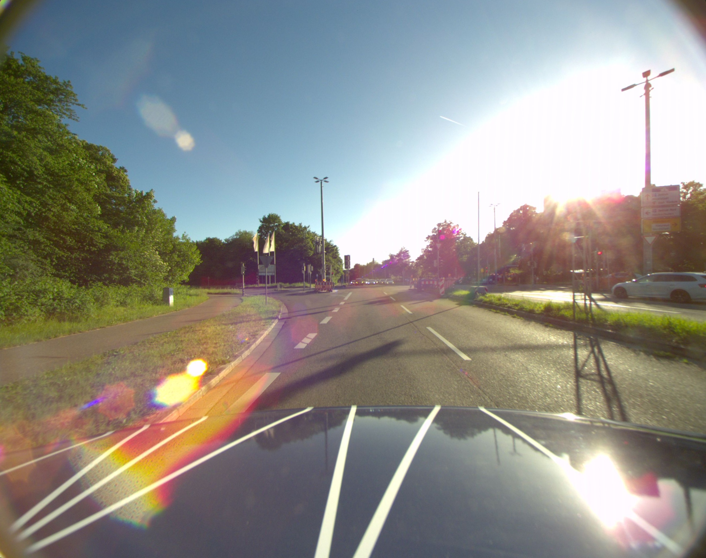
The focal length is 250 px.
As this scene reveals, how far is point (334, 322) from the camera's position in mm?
9449

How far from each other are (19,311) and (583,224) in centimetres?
1604

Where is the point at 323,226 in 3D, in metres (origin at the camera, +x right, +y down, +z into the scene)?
(-4.00, -7.17, 32.03)

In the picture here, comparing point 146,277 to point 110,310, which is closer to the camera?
point 110,310

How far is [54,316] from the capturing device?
822 cm

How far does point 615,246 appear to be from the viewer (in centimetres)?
4498

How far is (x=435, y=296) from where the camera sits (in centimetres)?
1885

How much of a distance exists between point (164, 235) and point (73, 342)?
1920cm

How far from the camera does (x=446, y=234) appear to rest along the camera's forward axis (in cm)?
6777

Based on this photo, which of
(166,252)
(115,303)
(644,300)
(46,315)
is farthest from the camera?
(166,252)

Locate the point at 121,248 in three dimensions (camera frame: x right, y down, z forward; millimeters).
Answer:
(-15264, -2191, 16273)

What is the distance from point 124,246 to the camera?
16390 millimetres

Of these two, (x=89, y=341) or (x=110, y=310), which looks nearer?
(x=89, y=341)

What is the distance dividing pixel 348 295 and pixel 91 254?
17.5 meters

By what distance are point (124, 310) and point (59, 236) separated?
828cm

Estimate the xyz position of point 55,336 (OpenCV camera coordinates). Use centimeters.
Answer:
(-850, 154, 706)

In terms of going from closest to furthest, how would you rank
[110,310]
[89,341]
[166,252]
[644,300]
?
[89,341]
[110,310]
[644,300]
[166,252]

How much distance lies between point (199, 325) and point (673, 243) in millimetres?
69388

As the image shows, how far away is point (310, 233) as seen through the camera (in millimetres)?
72163

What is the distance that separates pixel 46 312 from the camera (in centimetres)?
828

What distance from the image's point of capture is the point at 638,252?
44564mm

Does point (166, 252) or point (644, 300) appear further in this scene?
point (166, 252)

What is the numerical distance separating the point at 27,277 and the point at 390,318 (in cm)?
1550
